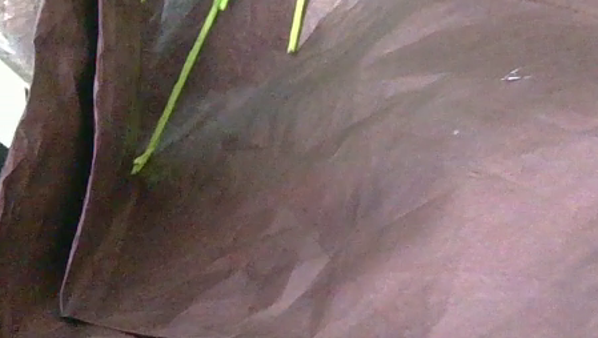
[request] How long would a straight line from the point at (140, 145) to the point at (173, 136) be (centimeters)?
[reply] Best guess: 1.1 cm.
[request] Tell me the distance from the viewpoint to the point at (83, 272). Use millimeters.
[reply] The point at (83, 272) sits about 123 mm away.
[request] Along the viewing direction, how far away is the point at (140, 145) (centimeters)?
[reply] 16.4 cm from the camera.
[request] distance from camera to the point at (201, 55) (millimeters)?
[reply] I'd estimate 159 mm.
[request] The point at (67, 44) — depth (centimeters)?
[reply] Around 11.2 cm.
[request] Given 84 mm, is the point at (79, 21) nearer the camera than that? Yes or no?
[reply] No.
